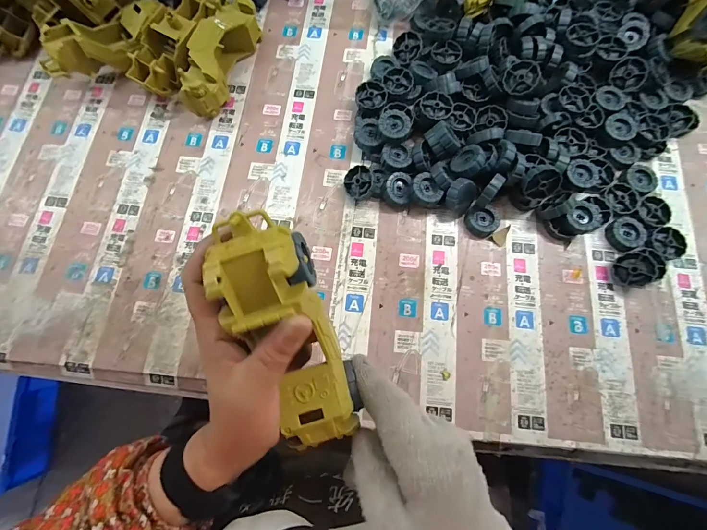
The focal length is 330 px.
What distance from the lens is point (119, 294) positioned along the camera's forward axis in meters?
0.38

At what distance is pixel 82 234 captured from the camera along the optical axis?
404 millimetres

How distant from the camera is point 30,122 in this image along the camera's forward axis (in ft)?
1.50

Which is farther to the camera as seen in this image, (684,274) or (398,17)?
(398,17)

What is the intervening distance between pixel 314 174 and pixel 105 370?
322 mm

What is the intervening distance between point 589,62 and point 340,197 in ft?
1.21

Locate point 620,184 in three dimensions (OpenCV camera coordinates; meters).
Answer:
(0.325, -0.098, 0.401)

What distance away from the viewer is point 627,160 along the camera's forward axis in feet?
1.34

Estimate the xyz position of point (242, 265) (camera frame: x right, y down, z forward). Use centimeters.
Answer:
(-6.4, 0.0, 18.9)

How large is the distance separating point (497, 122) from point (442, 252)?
7.18 inches

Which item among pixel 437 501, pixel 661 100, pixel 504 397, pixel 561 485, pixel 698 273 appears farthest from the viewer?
pixel 561 485

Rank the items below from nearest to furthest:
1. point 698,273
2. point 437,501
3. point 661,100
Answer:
point 437,501 → point 698,273 → point 661,100

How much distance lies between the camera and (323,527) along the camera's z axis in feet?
0.89

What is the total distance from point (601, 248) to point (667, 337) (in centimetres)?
11.6

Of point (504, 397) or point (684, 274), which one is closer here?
point (504, 397)

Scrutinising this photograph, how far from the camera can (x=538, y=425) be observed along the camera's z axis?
0.34 metres

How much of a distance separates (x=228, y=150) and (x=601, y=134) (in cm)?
47.0

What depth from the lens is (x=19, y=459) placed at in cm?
92.7

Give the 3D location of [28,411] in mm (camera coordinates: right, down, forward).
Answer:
(-932, 420, 943)

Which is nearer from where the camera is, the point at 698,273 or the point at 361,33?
the point at 698,273

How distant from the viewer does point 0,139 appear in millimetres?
452

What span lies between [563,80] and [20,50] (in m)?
0.75

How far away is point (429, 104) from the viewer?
39.7cm
